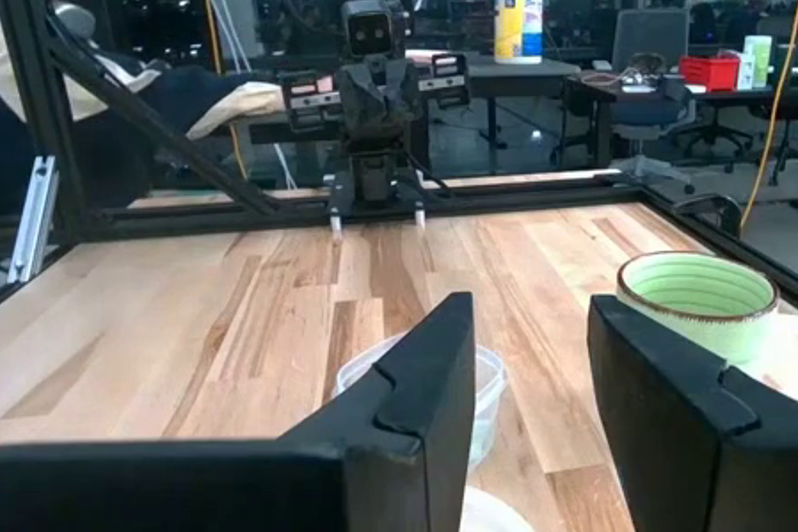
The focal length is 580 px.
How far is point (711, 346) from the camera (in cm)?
30.7
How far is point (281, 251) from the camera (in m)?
0.65
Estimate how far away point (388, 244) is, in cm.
66.9
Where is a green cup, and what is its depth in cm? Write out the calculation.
Position in the image: (697, 292)
Edge pixels: (636, 258), (769, 330)
Size in pixels = √((769 - 636)² + (330 - 258)²) = 151 px
Actual size ≈ 9.1 cm
Distance = focal length · actual size / size in pixels = 580 · 9.1 / 151 = 35.0 cm
